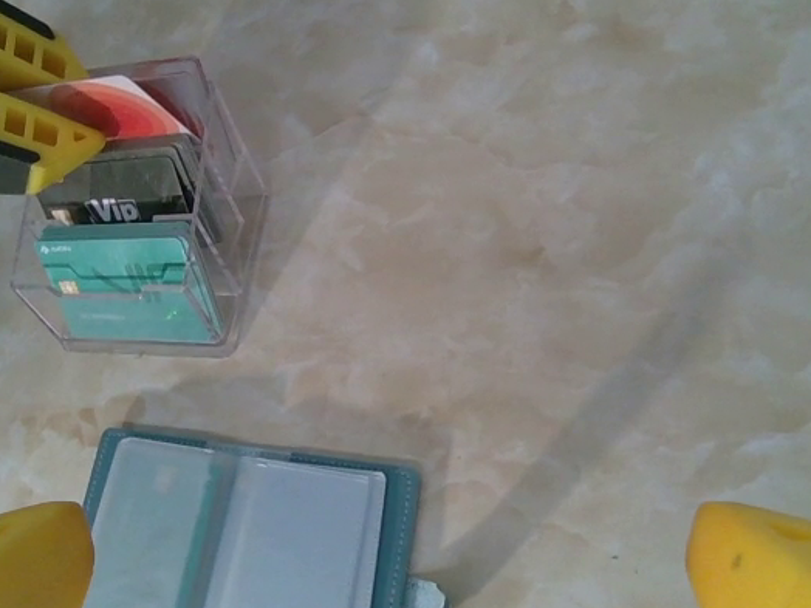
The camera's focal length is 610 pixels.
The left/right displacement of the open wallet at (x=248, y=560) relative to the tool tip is 0.057 m left.
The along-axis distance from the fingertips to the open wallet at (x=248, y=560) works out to 0.110 m.
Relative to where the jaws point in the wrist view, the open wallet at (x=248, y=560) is 0.131 m down.
